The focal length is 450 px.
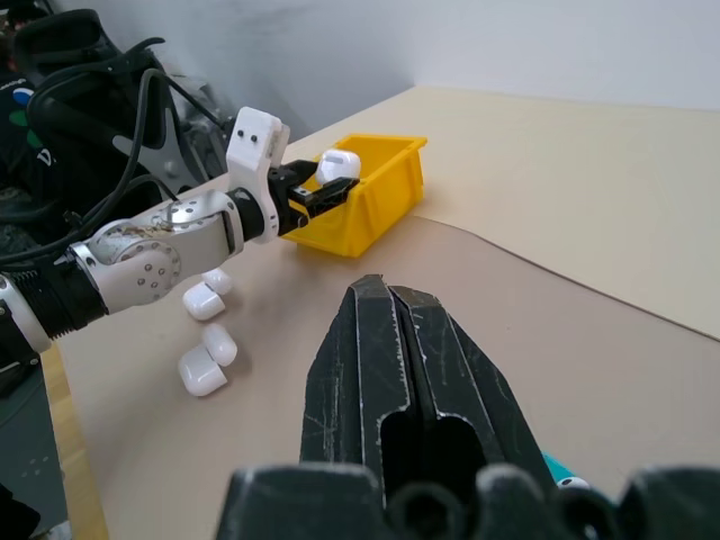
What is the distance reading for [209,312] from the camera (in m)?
0.433

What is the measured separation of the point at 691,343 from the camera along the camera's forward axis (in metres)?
0.297

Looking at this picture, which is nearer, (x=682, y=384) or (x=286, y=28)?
(x=682, y=384)

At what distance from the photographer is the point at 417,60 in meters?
0.868

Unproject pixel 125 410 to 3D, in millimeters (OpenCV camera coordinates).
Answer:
(-190, 118, 364)

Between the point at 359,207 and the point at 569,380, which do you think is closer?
the point at 569,380

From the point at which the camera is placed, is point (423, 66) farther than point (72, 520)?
Yes

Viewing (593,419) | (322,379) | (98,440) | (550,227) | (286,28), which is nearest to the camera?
(322,379)

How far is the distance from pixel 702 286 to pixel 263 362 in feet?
1.152

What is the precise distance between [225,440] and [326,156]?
28.1 cm

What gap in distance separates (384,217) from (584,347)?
0.790 ft

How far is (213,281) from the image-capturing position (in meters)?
0.445

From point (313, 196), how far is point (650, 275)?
295mm

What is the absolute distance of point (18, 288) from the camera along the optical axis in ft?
0.951

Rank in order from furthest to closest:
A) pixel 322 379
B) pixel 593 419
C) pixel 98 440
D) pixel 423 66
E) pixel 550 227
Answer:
pixel 423 66 > pixel 550 227 > pixel 98 440 > pixel 593 419 > pixel 322 379

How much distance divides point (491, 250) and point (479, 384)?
386mm

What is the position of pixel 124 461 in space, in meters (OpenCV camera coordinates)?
(-0.170, 0.144, 0.324)

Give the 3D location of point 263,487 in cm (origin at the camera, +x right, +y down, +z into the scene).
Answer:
(-1.0, 2.3, 4.7)

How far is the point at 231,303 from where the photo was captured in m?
0.453

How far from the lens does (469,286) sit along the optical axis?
1.301ft

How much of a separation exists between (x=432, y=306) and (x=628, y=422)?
255 millimetres

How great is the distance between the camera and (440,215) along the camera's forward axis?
19.59 inches

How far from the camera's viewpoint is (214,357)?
36.6 cm
